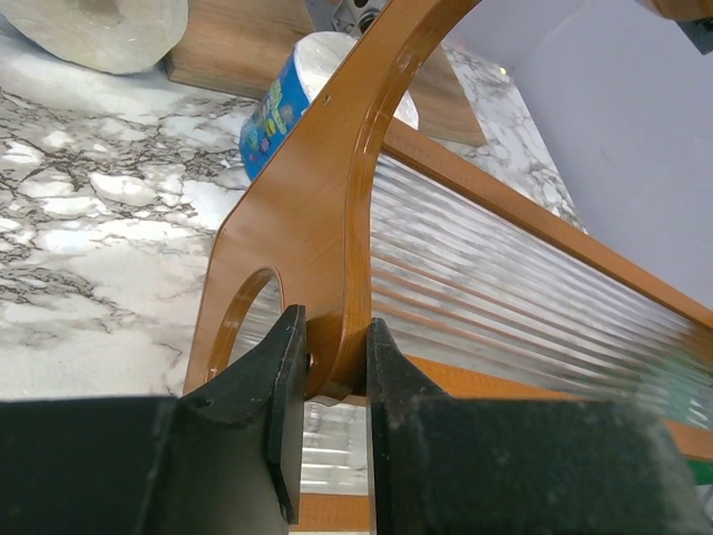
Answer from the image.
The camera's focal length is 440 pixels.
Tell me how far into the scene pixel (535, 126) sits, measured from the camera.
32.0 inches
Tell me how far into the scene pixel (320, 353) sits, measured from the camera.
5.3 inches
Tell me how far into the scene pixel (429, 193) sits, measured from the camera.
10.5 inches
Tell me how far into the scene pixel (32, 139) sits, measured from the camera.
10.5 inches
